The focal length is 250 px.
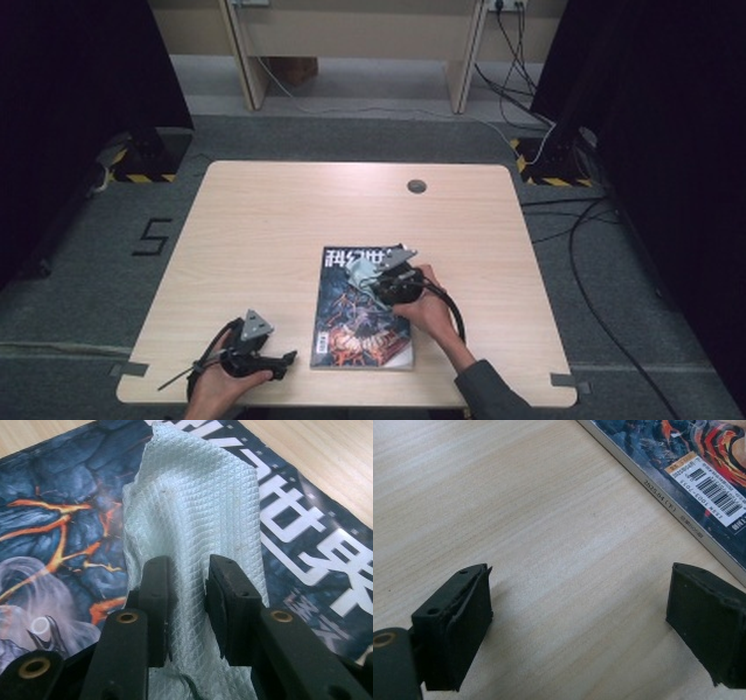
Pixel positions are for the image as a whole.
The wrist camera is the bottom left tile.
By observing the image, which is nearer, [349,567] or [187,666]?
[187,666]

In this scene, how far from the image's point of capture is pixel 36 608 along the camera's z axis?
0.337 ft

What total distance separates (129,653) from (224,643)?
0.033 metres

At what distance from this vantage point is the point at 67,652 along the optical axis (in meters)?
0.098

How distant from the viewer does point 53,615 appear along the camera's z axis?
0.103 metres

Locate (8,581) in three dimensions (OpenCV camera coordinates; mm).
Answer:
(-78, 10, 105)

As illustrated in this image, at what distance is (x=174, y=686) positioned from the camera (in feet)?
0.279

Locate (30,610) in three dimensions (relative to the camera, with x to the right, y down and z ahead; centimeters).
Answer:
(-6.6, 2.2, 10.2)

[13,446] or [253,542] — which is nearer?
[253,542]

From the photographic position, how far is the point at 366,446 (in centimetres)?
19.2

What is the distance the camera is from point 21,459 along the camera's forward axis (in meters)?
0.132

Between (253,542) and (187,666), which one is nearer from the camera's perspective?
(187,666)

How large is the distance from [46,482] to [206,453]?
86 millimetres

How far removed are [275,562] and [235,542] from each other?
34 mm

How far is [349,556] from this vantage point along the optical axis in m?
0.133

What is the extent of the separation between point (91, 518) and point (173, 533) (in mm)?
52

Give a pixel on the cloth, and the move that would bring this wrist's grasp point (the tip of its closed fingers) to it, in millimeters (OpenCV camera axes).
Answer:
(192, 507), offset (3, -27, -12)

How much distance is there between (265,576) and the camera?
117 millimetres
